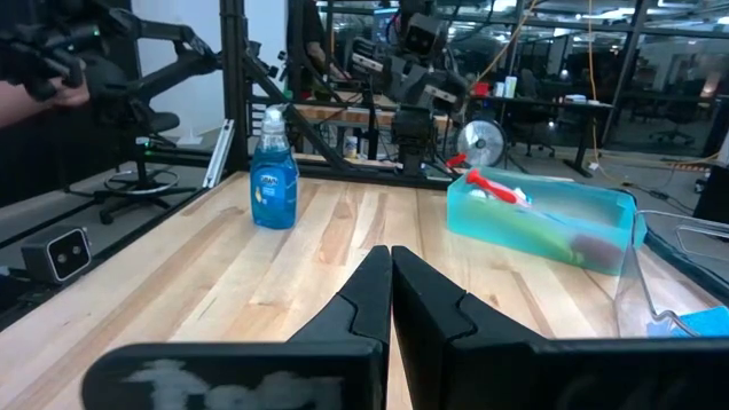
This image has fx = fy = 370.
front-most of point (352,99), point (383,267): Point (383,267).
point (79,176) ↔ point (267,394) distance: 384 cm.
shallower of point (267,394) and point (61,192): Point (267,394).
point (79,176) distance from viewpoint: 305 cm.
